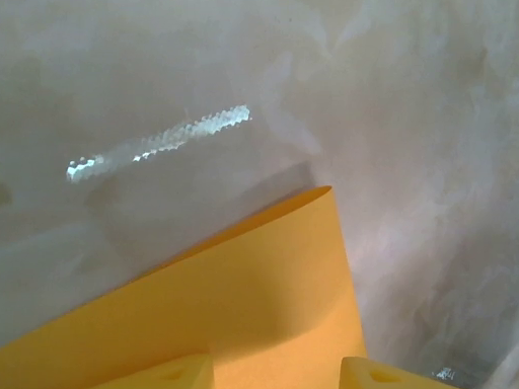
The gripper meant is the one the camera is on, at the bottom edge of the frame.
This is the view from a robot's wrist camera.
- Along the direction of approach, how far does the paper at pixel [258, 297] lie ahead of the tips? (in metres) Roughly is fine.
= 0.01
